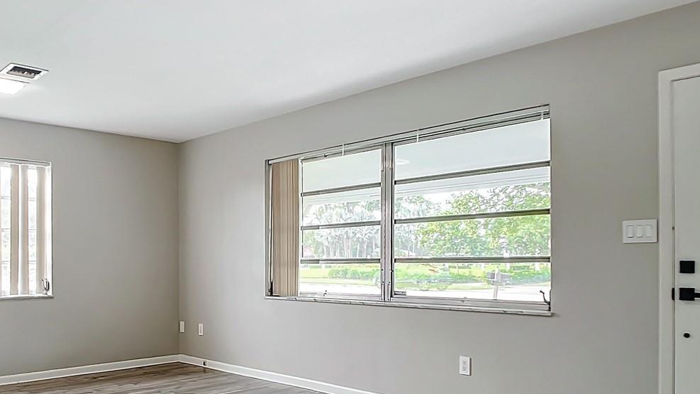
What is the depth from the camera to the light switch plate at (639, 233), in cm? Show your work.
Opposite edges: (622, 231), (657, 231)
Real span across the view ≈ 20.2 cm
Apparent span = 657 - 622 = 35 px
Focal length ≈ 610 px
Distance from the camera = focal length * real span / apparent span = 610 * 20.2 / 35 = 352.1 cm
